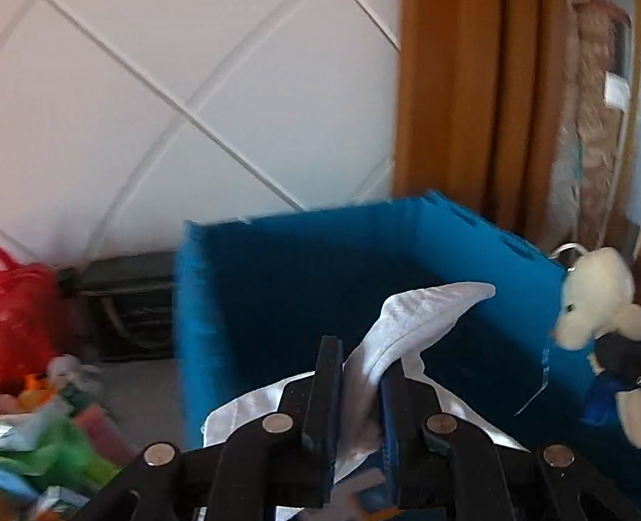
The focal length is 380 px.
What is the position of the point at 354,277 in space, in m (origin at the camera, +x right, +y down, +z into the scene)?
(0.054, 0.027, 0.607)

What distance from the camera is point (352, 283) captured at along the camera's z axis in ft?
1.997

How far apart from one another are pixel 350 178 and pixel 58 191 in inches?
22.94

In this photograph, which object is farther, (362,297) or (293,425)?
(362,297)

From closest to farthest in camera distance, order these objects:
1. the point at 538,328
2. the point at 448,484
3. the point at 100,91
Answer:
the point at 448,484 < the point at 538,328 < the point at 100,91

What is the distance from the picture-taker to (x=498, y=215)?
0.808 meters

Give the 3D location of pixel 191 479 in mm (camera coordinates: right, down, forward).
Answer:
(-27, 44, 64)

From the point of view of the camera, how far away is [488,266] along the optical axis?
469 millimetres

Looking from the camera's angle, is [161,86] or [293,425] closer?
[293,425]

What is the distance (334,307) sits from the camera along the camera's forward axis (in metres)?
0.614

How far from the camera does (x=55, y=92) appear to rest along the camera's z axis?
50.8 cm

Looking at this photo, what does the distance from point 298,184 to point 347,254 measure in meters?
0.217

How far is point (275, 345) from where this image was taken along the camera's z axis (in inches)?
23.80

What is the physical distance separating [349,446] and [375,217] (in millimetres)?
507

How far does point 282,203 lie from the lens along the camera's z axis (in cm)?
74.5

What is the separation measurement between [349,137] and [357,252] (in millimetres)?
258

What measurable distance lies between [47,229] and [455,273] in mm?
743

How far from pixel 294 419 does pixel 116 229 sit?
71.2 centimetres

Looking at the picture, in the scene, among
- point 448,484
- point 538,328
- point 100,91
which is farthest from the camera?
point 100,91

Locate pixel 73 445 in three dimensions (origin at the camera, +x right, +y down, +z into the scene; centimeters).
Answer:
(-29.1, 21.5, 33.7)

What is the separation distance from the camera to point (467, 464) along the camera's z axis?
0.193 feet

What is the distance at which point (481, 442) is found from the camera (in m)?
0.064

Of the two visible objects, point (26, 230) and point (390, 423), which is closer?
point (390, 423)
